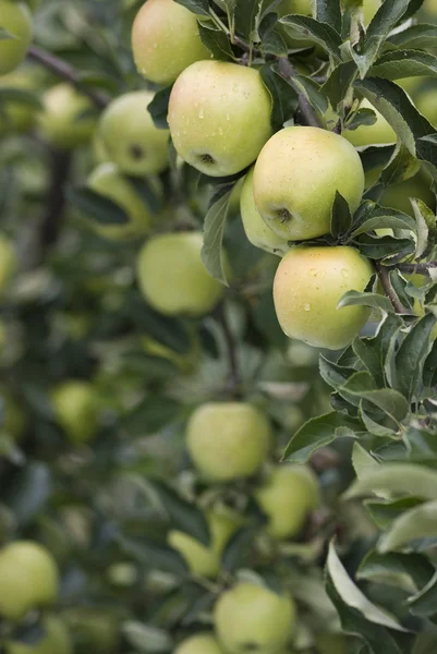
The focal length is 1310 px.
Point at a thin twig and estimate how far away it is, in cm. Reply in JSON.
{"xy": [67, 74], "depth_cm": 119.7}
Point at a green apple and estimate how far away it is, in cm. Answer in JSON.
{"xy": [219, 117], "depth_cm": 81.5}
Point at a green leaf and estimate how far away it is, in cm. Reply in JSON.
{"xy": [216, 239], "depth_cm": 88.2}
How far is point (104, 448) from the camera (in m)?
1.448
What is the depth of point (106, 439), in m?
1.460
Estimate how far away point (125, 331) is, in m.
1.495
